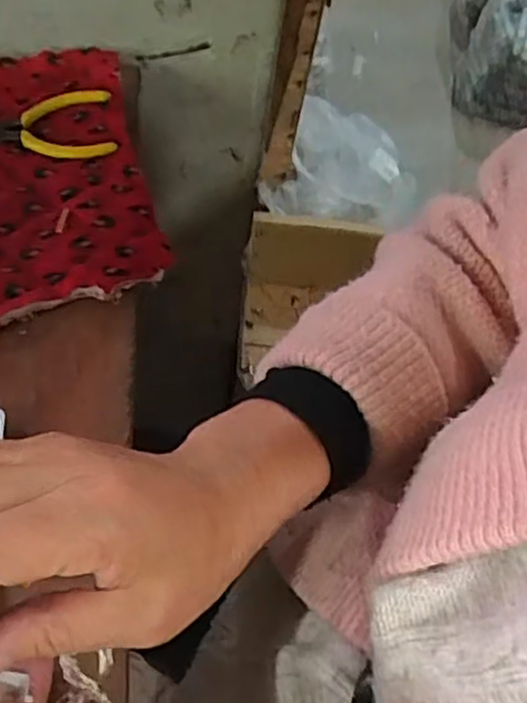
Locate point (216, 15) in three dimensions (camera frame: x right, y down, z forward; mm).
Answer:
(-38, -235, 515)

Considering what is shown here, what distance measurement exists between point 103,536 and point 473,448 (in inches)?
5.56

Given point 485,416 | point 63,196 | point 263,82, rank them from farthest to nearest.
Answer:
point 263,82 > point 63,196 > point 485,416

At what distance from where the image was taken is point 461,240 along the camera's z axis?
14.85 inches

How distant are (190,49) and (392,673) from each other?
454 mm

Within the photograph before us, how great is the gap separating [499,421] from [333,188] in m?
1.148

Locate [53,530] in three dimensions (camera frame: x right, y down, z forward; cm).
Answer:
(-6.3, 5.4, 19.4)

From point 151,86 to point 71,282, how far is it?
0.228 metres

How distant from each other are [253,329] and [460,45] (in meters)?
0.966

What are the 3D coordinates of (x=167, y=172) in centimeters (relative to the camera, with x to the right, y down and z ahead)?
(-9.0, -15.9, 63.2)

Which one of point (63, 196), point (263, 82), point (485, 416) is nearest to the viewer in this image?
point (485, 416)

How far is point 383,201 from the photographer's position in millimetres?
1374

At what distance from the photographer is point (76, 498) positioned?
0.201 m

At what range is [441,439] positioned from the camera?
0.301 m

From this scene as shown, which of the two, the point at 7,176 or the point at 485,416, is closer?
the point at 485,416

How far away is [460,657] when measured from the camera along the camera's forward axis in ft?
0.770

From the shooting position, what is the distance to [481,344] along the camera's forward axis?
356mm

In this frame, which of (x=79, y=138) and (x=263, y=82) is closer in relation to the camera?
(x=79, y=138)

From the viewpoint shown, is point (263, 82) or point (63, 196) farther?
point (263, 82)

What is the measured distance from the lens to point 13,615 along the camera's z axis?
20.3 cm

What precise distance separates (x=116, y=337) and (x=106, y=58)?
23.4 centimetres

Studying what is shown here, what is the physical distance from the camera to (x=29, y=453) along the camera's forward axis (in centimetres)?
22.2

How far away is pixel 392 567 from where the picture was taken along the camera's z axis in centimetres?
26.2
